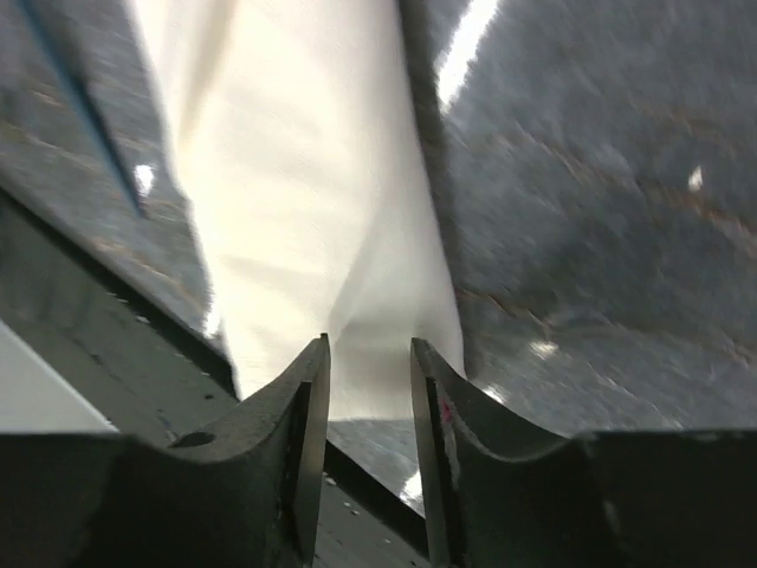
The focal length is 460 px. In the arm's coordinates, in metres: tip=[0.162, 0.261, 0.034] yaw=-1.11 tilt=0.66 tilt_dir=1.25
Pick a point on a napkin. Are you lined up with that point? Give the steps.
Napkin: pixel (308, 201)
Spot straight below the gripper: (384, 335)
Error right in the picture: about -0.027 m
Error up in the picture: about 0.043 m
Picture right, in the arm's axes = (cos(yaw), sin(yaw)) = (cos(-1.11), sin(-1.11)) = (0.445, -0.896)
Picture up, in the arm's axes = (-sin(yaw), cos(yaw)) = (0.896, 0.445)
Move = error right * picture right + error up * picture up = -0.027 * (0.445, -0.896) + 0.043 * (0.896, 0.445) = (0.027, 0.043) m
Goal = tip + move = (0.162, 0.261) + (0.027, 0.043) = (0.189, 0.304) m
Distance to move = sqrt(0.027^2 + 0.043^2) = 0.051 m
Lined up (within 0.02 m)? 0.051 >= 0.02, so no
